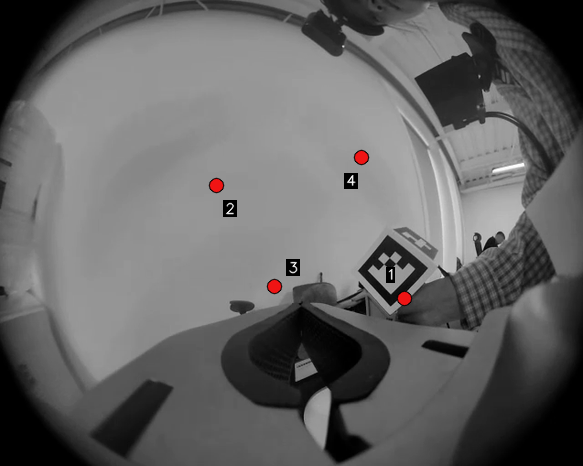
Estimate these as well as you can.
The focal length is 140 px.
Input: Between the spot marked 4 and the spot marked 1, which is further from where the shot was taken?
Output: spot marked 4
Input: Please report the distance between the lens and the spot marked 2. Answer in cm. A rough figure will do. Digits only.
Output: 24
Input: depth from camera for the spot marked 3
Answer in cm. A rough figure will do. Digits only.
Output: 26
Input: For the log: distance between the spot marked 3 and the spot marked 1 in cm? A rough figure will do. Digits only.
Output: 22
